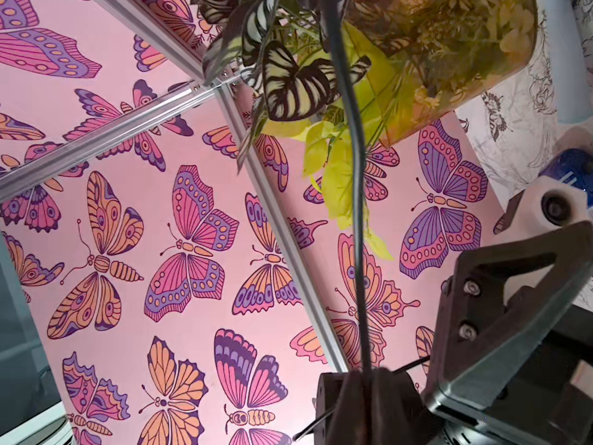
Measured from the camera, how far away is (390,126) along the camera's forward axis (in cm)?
33.1

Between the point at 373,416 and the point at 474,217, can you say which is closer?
the point at 373,416

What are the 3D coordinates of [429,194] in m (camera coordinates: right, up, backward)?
(0.271, 0.054, -0.672)

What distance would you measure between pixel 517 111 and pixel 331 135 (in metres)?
0.237

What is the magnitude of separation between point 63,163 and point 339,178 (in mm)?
716

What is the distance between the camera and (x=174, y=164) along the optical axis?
801mm

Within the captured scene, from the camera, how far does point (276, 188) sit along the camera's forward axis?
0.749 meters

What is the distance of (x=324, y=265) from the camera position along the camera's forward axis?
28.55 inches

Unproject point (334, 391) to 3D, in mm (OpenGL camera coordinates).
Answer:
(25, -93, -217)

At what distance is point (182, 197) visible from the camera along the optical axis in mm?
798

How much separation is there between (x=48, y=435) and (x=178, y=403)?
175.0 cm

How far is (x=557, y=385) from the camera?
149 mm

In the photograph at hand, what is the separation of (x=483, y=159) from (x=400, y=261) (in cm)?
25.0

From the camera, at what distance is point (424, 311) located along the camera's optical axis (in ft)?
2.218

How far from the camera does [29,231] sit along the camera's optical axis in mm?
877

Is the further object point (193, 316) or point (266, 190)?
point (193, 316)

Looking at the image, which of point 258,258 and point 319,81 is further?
point 258,258
